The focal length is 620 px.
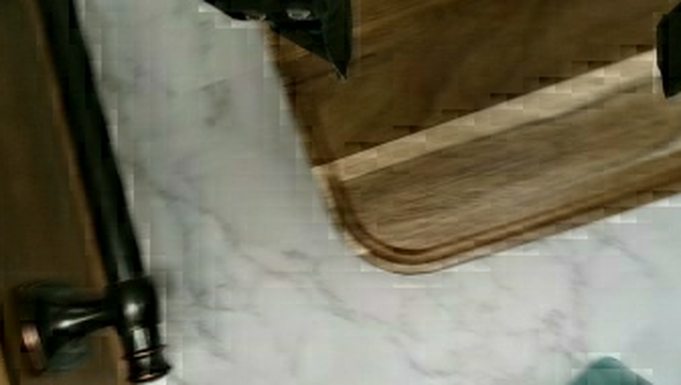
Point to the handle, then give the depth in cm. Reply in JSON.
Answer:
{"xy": [100, 197], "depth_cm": 35.6}

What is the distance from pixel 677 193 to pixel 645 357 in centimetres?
10.8

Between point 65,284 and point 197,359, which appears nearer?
point 65,284

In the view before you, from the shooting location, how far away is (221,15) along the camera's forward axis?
0.442 m

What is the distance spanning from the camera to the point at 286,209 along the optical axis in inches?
16.80

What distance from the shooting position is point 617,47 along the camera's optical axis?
0.392m

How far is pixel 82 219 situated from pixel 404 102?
0.746ft

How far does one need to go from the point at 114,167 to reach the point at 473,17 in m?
0.239

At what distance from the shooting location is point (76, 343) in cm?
36.5

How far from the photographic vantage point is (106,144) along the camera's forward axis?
1.187 ft

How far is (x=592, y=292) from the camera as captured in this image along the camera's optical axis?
399 mm

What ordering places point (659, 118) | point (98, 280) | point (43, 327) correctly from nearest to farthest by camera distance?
point (43, 327), point (659, 118), point (98, 280)

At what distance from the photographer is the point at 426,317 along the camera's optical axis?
410 mm

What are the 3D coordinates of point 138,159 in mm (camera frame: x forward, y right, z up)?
(443, -139, 23)

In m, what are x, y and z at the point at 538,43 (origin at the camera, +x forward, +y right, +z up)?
(0.397, 0.127, 0.096)

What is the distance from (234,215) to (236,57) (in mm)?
109

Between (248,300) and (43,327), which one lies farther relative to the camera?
(248,300)

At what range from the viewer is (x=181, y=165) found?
43.9 cm
